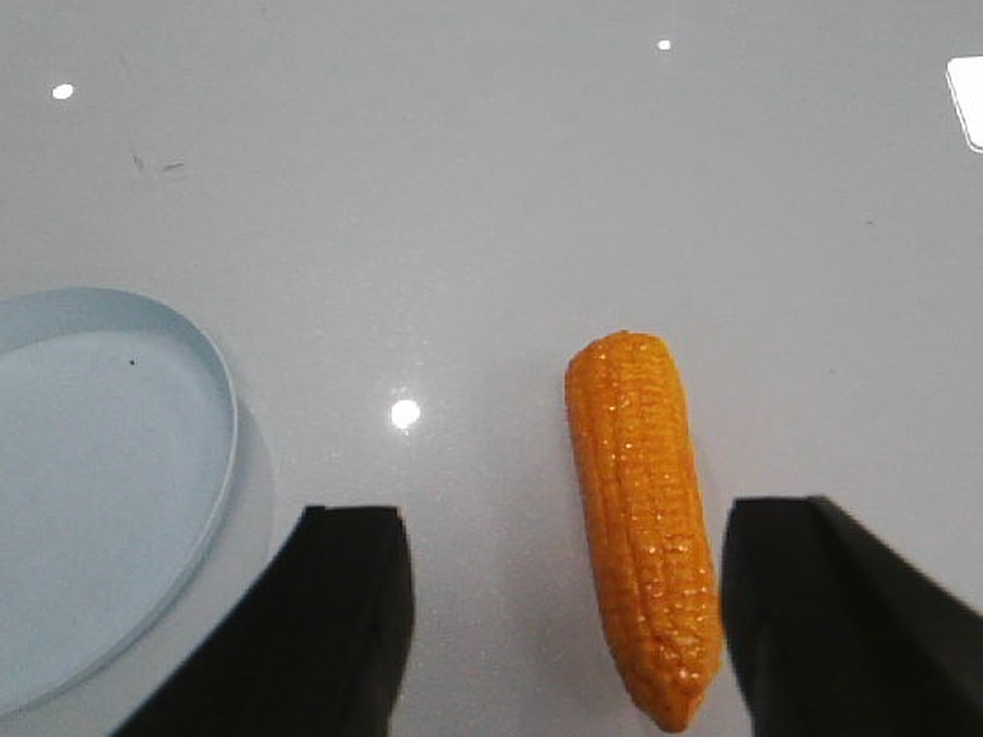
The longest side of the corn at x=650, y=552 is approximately 5 inches.
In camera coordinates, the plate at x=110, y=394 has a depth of 15 inches.
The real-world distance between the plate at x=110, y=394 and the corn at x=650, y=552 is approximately 10 inches.
